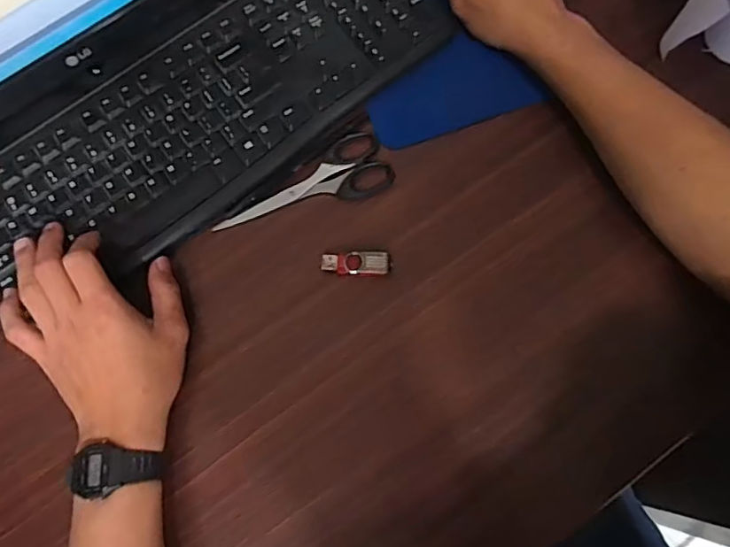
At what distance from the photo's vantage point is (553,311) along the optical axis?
435 millimetres

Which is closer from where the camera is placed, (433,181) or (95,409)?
(95,409)

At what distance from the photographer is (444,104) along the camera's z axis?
47.0 cm

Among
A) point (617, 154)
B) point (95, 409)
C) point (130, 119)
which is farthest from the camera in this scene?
point (130, 119)

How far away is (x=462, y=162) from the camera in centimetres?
45.7

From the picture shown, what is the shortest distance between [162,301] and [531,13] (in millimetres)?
370

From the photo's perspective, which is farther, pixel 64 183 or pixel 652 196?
pixel 64 183

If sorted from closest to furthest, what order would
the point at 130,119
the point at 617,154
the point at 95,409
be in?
1. the point at 95,409
2. the point at 617,154
3. the point at 130,119

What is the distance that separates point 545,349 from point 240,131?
0.995 feet

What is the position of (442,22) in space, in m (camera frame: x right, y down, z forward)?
(0.068, -0.221, 0.478)

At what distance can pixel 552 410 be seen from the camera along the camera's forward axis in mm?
417

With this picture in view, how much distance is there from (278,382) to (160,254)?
0.466 feet

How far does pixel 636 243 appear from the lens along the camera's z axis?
43.4cm

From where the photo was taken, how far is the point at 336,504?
15.56 inches

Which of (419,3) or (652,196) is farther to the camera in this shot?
(419,3)

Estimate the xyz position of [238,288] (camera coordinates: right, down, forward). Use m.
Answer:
(-0.101, 0.012, 0.438)

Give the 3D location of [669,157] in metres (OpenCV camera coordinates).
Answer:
(0.213, -0.081, 0.386)

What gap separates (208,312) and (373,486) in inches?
7.18

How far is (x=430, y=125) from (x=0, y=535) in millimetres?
469

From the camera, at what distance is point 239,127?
1.499ft

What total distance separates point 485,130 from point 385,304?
6.75 inches

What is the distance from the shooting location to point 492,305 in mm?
433

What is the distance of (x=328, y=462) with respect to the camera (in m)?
0.403
